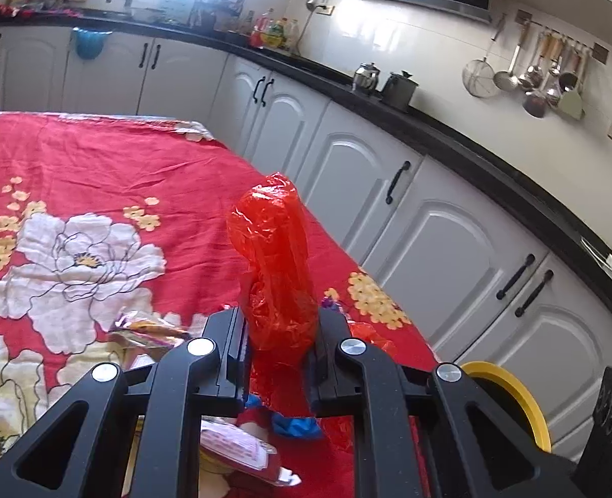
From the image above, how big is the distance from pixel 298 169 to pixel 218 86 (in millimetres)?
808

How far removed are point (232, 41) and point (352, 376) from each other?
6.224ft

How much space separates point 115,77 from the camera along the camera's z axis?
3.576ft

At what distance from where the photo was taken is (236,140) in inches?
54.80

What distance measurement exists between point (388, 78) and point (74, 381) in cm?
139.2

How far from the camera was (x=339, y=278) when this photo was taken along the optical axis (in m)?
0.370

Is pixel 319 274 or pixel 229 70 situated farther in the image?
pixel 229 70

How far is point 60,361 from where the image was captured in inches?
6.09

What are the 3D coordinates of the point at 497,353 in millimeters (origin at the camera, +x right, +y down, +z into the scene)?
(463, 261, 617)

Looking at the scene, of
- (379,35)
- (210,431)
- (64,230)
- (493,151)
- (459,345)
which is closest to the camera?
(210,431)

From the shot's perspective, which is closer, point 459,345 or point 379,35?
point 459,345

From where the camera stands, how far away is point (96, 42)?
885mm

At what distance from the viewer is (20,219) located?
0.692 feet

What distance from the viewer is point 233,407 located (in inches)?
2.74

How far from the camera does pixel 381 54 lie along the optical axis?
52.66 inches

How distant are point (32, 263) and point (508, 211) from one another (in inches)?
31.09

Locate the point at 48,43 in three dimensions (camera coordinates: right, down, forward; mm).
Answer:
(-1104, -868, 770)

